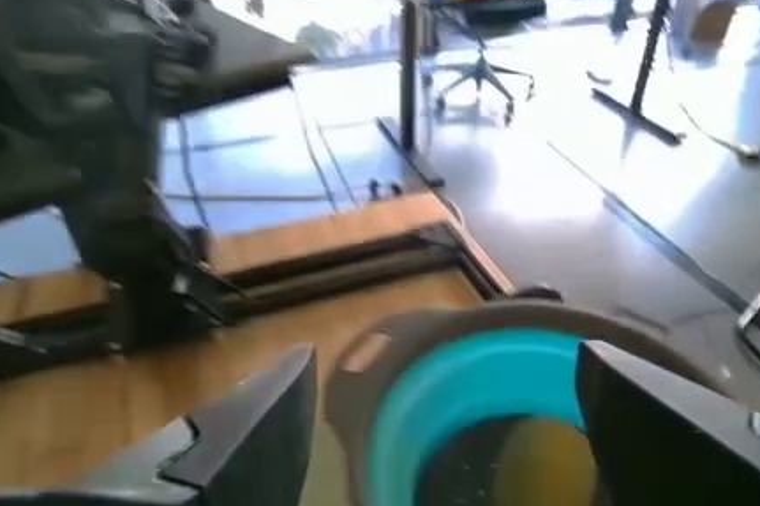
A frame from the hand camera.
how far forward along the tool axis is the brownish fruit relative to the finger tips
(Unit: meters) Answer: 0.166
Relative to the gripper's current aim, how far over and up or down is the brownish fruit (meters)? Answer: right by 0.070, down by 0.161
